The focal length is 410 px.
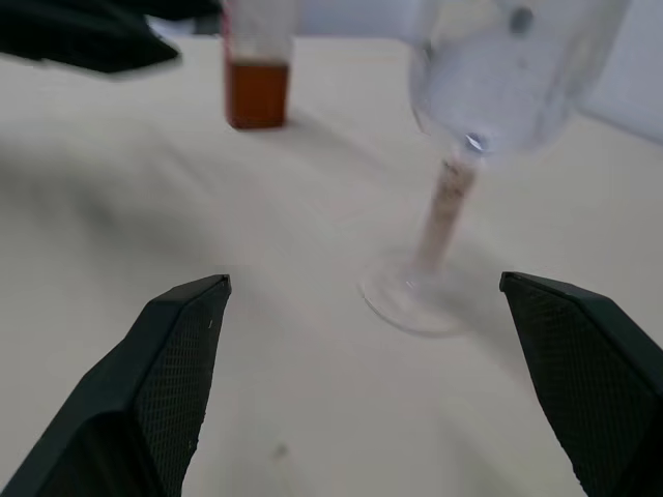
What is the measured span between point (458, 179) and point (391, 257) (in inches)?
3.10

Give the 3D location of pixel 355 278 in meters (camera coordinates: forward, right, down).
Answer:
(0.238, 0.017, 0.017)

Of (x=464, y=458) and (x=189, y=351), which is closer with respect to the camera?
(x=189, y=351)

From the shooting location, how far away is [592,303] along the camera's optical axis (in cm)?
7.4

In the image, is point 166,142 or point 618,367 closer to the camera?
point 618,367

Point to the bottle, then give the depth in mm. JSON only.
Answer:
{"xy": [256, 62], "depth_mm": 361}

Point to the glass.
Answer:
(496, 84)

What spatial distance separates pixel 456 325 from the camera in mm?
218

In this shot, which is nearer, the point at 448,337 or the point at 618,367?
the point at 618,367

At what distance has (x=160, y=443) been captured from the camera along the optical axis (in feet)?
0.205

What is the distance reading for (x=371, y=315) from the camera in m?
0.216

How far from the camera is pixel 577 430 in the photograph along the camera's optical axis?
7.2 cm

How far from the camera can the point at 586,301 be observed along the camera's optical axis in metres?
0.075

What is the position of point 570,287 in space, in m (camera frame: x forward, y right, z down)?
(0.085, 0.051, 0.008)

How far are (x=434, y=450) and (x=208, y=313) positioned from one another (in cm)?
11.3

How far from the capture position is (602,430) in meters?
0.066

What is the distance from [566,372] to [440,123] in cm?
11.7

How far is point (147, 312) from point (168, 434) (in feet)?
0.070

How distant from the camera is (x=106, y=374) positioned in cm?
6.1
